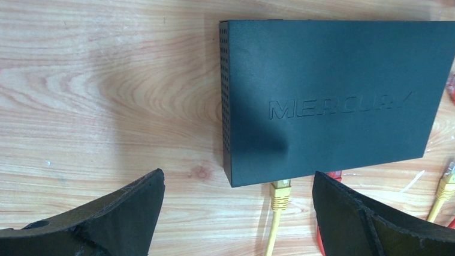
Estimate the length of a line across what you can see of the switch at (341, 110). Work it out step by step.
Real span ≈ 9.8 cm
Edge pixels: (341, 21), (341, 169)
Apparent span = 169 − 21 = 148 px
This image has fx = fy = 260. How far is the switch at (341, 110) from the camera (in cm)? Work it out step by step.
Depth = focal length × real span ÷ apparent span = 260 × 9.8 ÷ 148 = 17.2 cm
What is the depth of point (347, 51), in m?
0.153
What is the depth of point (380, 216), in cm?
8.5
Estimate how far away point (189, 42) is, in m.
0.151
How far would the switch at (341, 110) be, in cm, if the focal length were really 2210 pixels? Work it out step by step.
Depth = focal length × real span ÷ apparent span = 2210 × 9.8 ÷ 148 = 146.3 cm
